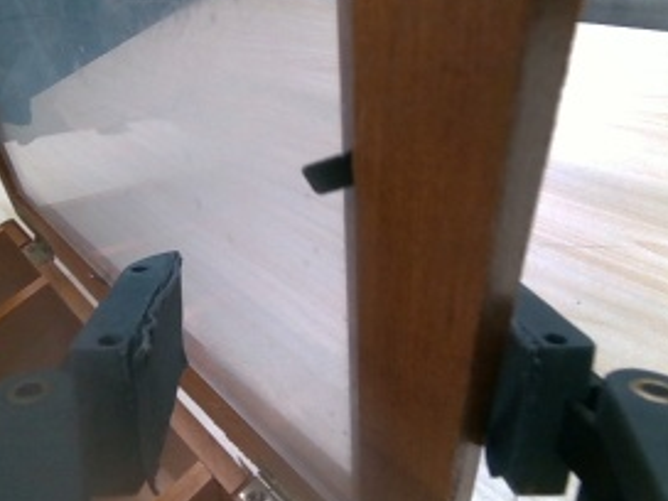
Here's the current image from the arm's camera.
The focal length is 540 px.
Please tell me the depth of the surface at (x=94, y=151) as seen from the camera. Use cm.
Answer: around 15cm
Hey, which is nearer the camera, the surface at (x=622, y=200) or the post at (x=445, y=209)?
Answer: the post at (x=445, y=209)
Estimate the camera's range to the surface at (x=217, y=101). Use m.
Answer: around 0.08m
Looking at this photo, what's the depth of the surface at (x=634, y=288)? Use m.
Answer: around 0.24m
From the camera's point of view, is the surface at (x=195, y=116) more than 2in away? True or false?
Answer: true
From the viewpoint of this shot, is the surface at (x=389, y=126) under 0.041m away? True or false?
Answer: false
